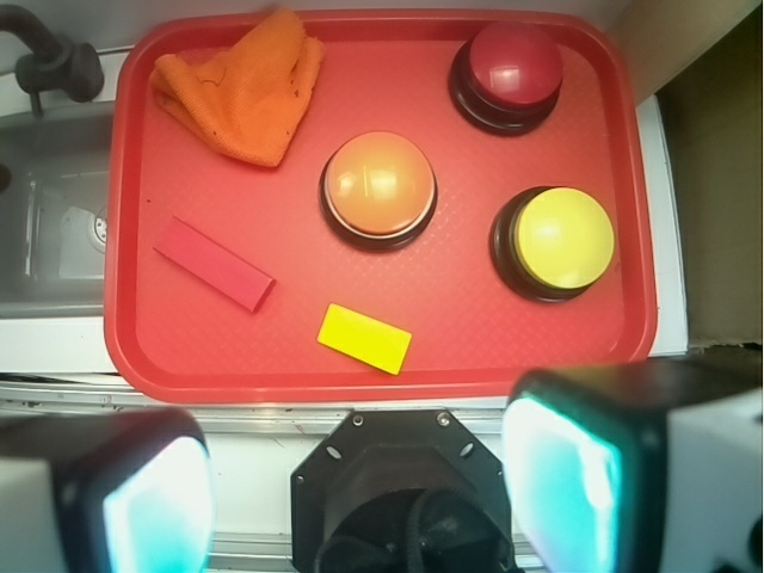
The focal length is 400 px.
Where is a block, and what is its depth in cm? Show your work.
Location: (214, 263)
Endpoints: (164, 232), (264, 297)
Size in pixels = √((264 − 164)² + (297 − 232)²) = 119 px
Actual size ≈ 10.0 cm
Depth = focal length × actual size ÷ size in pixels = 400 × 10.0 ÷ 119 = 33.6 cm
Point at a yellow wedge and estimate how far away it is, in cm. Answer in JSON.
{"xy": [364, 337], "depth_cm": 31.1}
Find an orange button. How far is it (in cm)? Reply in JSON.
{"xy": [379, 186], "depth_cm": 30.1}
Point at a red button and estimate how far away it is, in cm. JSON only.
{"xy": [506, 74], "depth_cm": 31.1}
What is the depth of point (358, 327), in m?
0.312
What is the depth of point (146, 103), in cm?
33.1
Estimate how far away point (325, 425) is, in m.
0.312
